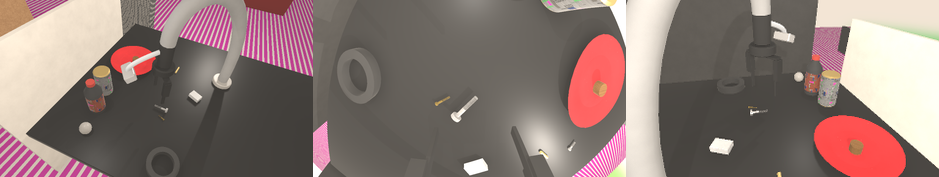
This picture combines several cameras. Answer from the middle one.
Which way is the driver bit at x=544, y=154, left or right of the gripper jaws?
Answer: Right.
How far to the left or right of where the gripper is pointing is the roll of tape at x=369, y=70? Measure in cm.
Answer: 18.0 cm to the left.
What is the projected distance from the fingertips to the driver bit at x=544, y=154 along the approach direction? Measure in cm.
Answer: 7.8 cm.
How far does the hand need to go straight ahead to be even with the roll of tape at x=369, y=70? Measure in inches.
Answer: 2.8 in.
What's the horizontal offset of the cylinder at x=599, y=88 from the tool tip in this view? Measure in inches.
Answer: 11.1 in to the right.
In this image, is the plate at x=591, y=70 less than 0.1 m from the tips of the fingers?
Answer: No.
